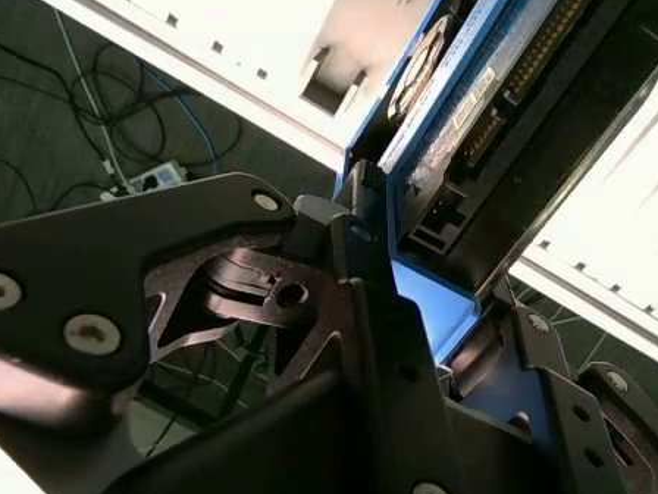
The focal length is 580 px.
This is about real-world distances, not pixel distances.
The spot at x=567, y=153 lies at a distance from the spot at x=576, y=452 of about 0.064 m.
The spot at x=115, y=390 lies at a distance from the spot at x=113, y=187 of about 1.549 m.
The spot at x=172, y=325 lies at a distance from the spot at x=272, y=222 of about 0.028 m.
Out of the spot at x=172, y=325 and the spot at x=115, y=390, the one further from the camera is the spot at x=172, y=325.
Of the spot at x=272, y=222 and the spot at x=576, y=452, the one farther from the camera is the spot at x=272, y=222.
In camera coordinates, the spot at x=567, y=153 has a depth of 0.122 m.
